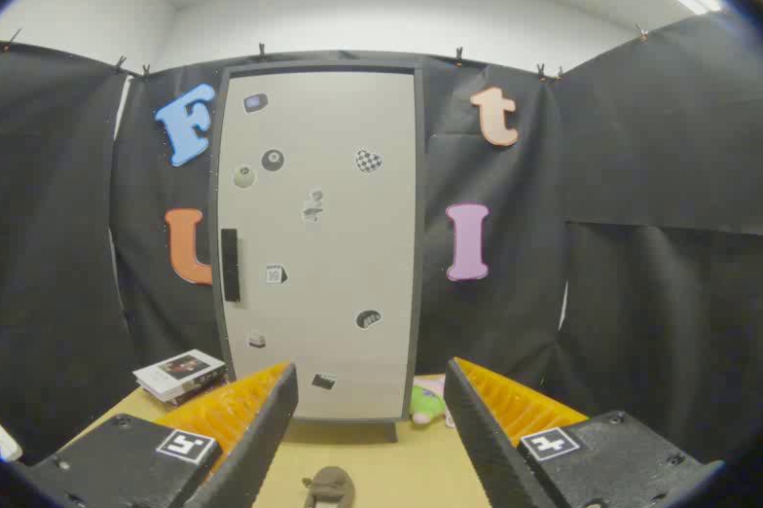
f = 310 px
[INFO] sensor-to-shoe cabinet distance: 53.4 centimetres.
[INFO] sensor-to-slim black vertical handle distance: 52.6 centimetres.
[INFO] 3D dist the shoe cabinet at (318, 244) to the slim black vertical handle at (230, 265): 16.7 centimetres.
